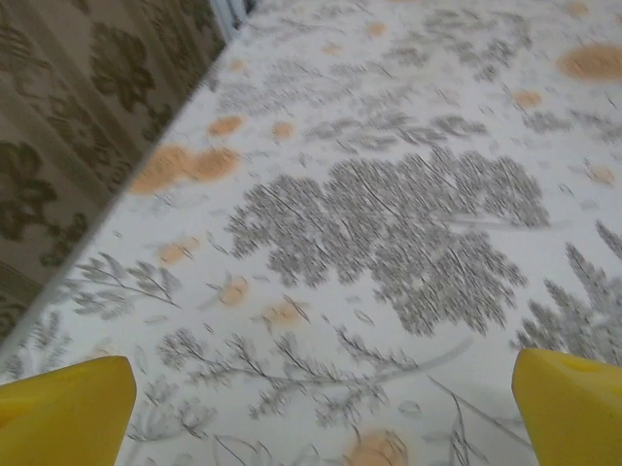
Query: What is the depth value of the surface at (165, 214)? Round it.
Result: 22 centimetres
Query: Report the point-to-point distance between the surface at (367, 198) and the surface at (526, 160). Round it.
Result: 8 centimetres
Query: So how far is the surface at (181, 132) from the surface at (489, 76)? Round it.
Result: 21 centimetres
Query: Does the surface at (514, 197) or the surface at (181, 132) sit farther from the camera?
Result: the surface at (181, 132)
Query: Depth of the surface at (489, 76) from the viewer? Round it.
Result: 24 centimetres
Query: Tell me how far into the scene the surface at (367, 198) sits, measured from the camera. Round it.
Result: 20 centimetres
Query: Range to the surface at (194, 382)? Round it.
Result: 16 centimetres
